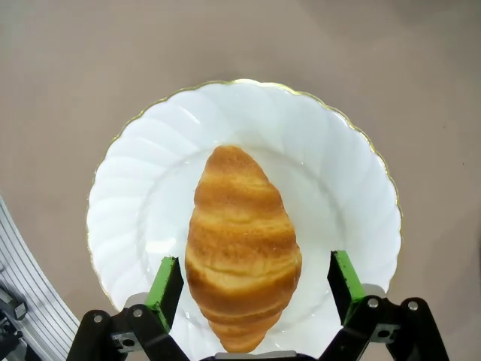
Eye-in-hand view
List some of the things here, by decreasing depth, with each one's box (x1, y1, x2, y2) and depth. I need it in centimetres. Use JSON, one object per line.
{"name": "white plate", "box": [87, 80, 401, 359], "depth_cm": 16.2}
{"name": "golden brown croissant", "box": [186, 146, 302, 352], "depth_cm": 13.6}

